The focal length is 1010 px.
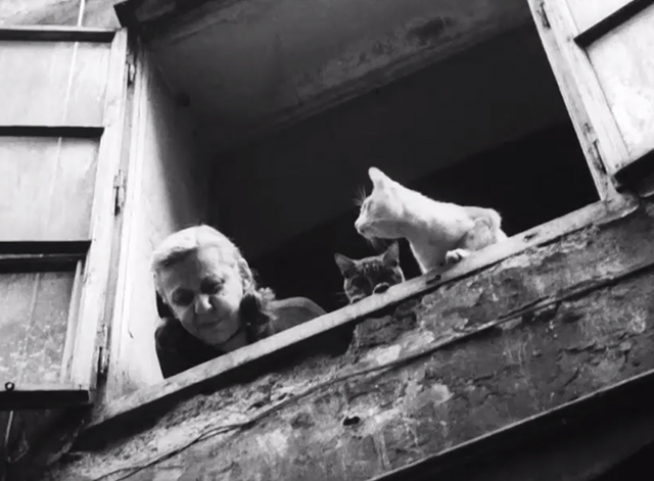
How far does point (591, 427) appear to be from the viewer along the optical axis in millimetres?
2551

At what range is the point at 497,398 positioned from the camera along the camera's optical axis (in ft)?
8.96

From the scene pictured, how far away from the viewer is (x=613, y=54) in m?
3.43

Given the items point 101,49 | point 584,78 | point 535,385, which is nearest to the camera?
point 535,385

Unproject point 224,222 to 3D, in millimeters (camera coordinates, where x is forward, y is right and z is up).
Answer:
(5320, -543, 97)

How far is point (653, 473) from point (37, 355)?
2.04m

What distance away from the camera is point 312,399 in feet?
9.90

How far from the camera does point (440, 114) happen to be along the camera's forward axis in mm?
5273

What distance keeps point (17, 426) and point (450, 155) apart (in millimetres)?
2898

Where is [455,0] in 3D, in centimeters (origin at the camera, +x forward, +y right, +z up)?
(475, 61, 113)

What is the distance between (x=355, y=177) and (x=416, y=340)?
254 centimetres

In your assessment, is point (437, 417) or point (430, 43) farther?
point (430, 43)

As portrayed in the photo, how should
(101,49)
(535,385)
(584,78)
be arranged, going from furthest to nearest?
(101,49), (584,78), (535,385)

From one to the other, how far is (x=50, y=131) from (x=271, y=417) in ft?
5.78

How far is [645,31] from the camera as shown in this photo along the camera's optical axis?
3.40 meters

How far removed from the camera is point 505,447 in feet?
8.48

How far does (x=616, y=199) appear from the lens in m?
3.06

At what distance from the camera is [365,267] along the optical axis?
144 inches

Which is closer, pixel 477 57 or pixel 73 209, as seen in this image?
pixel 73 209

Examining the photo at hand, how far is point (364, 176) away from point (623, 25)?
7.21 ft

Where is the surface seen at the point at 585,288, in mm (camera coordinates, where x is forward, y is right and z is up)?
(2871, 736, -137)

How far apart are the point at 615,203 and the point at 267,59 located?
91.3 inches

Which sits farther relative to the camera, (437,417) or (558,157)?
(558,157)
